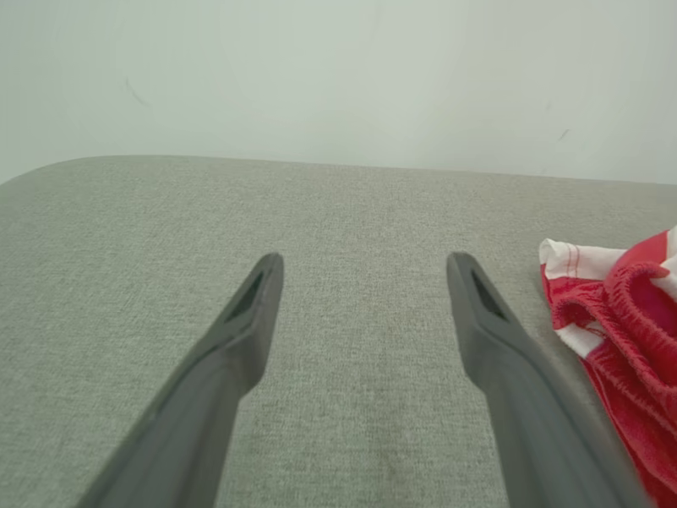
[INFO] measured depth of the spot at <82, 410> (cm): 18.0
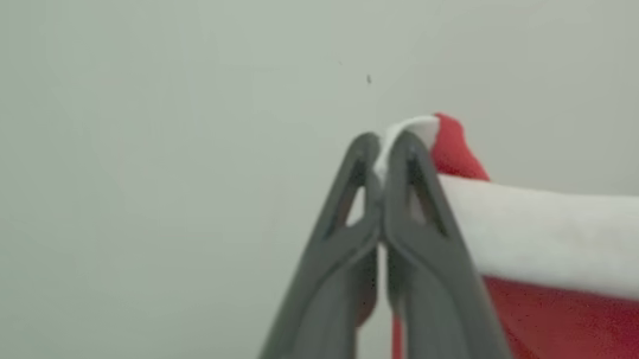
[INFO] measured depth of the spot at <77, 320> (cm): 56.5
